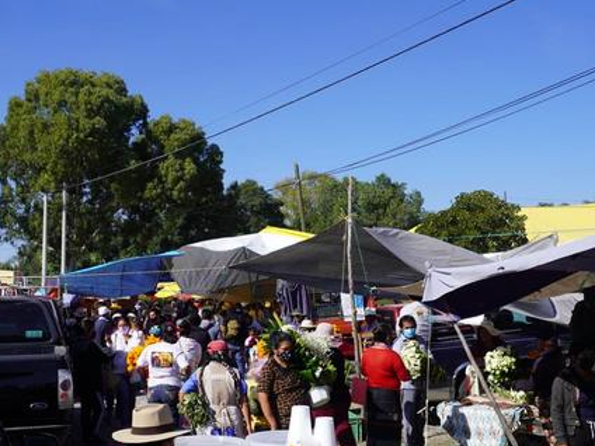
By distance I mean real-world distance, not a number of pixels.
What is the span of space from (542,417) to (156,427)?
20.6 feet

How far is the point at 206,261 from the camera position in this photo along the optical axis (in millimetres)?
17039

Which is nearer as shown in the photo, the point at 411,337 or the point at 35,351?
the point at 35,351

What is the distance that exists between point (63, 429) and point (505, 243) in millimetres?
30136

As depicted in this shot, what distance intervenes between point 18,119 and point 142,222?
762cm

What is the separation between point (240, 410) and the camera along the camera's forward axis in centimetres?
849

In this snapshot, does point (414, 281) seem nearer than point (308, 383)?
No

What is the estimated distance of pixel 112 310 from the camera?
22.4 m

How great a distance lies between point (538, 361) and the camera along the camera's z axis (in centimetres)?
894

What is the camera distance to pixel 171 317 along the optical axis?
18603 mm

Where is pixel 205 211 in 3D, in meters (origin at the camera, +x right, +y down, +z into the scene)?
(-4.77, -0.61, 41.48)

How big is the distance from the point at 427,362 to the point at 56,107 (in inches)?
1261

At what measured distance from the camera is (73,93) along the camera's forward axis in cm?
3807

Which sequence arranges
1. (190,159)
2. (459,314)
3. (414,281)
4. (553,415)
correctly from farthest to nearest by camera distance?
(190,159) → (414,281) → (459,314) → (553,415)

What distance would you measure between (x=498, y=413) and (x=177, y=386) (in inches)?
155

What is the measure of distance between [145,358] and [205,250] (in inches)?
258

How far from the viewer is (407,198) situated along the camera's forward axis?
236 feet

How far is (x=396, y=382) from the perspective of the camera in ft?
29.7

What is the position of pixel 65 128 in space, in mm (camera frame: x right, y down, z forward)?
(-10781, -4387, 37216)

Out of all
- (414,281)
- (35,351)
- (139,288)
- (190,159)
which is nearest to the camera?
(35,351)

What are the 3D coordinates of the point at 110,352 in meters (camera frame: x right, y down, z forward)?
(-2.87, 1.99, 12.20)

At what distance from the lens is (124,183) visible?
127 ft

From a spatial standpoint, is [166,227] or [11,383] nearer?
[11,383]
